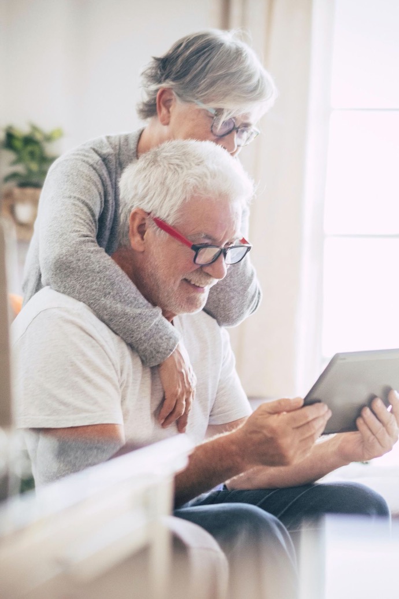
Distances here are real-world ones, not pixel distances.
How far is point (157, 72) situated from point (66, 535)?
1308 mm

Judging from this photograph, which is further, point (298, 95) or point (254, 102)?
point (298, 95)

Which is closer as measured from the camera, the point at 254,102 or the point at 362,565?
the point at 362,565

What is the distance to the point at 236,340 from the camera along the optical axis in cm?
314

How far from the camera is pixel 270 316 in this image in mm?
3119

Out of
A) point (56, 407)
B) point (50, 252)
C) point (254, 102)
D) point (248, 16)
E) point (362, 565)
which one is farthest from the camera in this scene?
point (248, 16)

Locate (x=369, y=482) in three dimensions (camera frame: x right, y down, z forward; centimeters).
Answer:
(57, 62, 217)

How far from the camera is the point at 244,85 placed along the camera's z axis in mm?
1502

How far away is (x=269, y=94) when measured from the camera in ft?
5.07

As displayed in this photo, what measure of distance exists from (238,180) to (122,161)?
38cm

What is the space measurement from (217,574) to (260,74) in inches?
46.2

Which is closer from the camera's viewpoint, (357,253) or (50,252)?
(50,252)

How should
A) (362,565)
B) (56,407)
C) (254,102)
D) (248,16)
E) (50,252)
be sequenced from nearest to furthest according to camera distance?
1. (362,565)
2. (56,407)
3. (50,252)
4. (254,102)
5. (248,16)

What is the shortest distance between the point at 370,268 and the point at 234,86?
209cm

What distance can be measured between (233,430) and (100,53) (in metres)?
2.77

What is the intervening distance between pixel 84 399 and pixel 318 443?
54 cm

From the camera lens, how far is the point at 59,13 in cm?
332

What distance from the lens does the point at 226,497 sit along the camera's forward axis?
136 centimetres

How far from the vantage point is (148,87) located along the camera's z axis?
1.63 m

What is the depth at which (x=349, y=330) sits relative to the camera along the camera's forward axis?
3385 mm

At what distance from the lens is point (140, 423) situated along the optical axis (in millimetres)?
1205

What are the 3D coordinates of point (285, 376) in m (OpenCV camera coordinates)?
(0.42, 0.37, 3.12)

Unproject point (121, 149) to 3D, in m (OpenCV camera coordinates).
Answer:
(-0.19, -0.37, 1.59)
